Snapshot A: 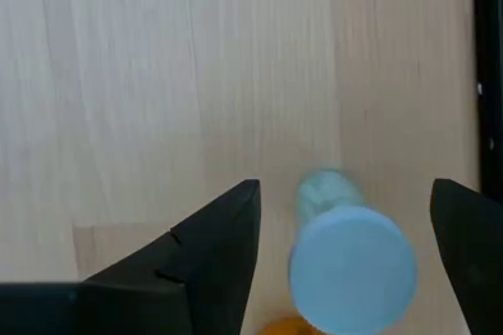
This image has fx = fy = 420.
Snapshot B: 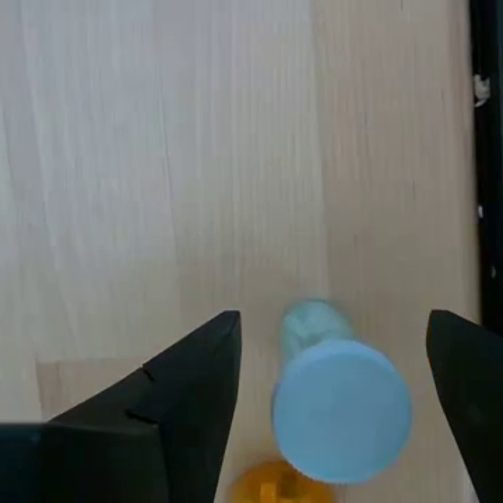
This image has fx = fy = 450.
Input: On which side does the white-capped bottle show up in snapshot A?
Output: right
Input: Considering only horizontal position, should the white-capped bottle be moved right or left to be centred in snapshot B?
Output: left
